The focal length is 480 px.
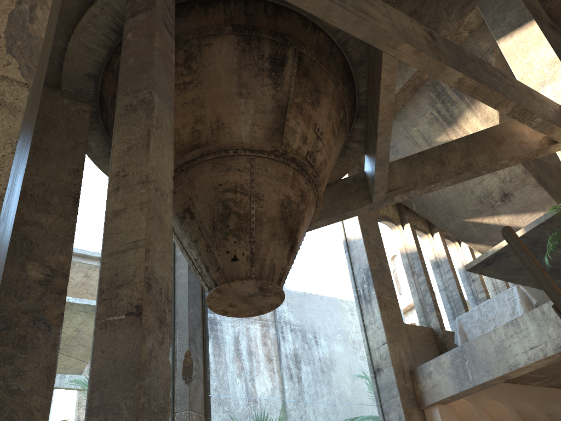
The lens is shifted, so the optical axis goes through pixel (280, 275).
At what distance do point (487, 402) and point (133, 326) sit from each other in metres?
8.49

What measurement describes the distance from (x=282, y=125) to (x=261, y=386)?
44.7 metres

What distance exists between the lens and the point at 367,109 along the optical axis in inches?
252

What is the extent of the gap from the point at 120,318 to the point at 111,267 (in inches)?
13.8

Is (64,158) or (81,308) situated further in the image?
(81,308)

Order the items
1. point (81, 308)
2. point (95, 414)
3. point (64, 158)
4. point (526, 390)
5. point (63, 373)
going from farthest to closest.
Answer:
1. point (63, 373)
2. point (81, 308)
3. point (526, 390)
4. point (64, 158)
5. point (95, 414)

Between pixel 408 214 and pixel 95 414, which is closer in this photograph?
pixel 95 414

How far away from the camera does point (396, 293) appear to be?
204 feet

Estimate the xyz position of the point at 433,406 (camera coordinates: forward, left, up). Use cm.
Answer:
(840, -267, -228)

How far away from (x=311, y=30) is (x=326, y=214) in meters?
2.78

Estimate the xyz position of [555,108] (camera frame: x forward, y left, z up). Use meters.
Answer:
(6.53, -3.73, 2.27)

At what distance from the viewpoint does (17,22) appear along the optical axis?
124 cm

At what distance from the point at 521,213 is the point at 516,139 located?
11.1ft

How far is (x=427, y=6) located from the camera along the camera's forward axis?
965 cm

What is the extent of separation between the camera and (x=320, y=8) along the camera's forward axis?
4.51 m

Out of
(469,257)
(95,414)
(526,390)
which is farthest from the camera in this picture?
(469,257)

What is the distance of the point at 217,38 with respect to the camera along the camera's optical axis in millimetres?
4914

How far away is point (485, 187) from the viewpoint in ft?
32.5

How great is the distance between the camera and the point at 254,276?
476 cm

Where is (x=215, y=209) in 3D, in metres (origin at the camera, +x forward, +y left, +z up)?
(4.81, 0.65, 0.66)

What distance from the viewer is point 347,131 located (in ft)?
20.5

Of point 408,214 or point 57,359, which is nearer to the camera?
point 57,359

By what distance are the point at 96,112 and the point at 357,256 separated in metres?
5.96
